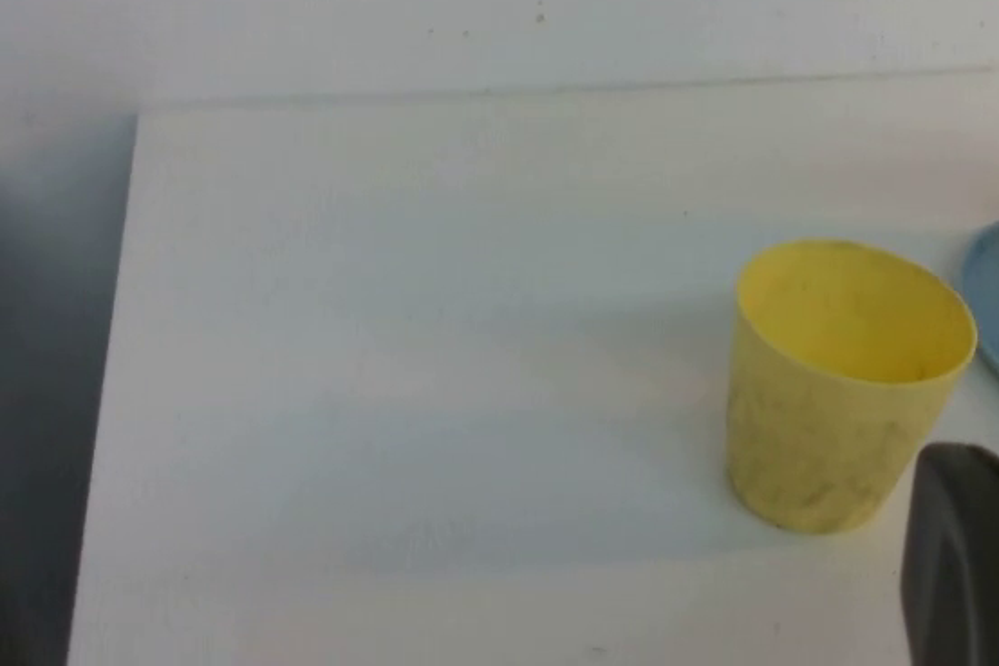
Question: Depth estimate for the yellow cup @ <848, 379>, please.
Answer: 337mm

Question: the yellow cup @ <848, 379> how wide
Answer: 71mm

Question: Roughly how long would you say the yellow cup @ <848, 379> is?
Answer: 103mm

